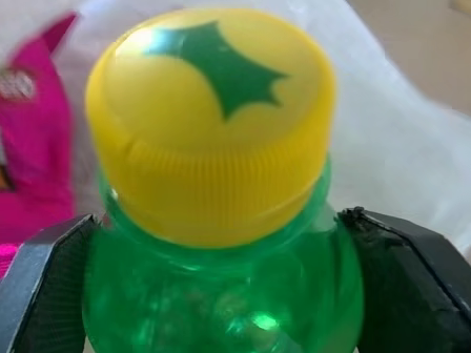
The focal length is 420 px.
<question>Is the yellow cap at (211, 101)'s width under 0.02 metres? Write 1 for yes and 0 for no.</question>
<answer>0</answer>
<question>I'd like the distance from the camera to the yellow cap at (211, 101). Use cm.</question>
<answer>6.0 centimetres.</answer>
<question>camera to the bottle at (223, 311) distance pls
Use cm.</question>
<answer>7.0 centimetres.</answer>
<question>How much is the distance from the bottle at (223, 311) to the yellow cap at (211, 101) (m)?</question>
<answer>0.035 metres.</answer>
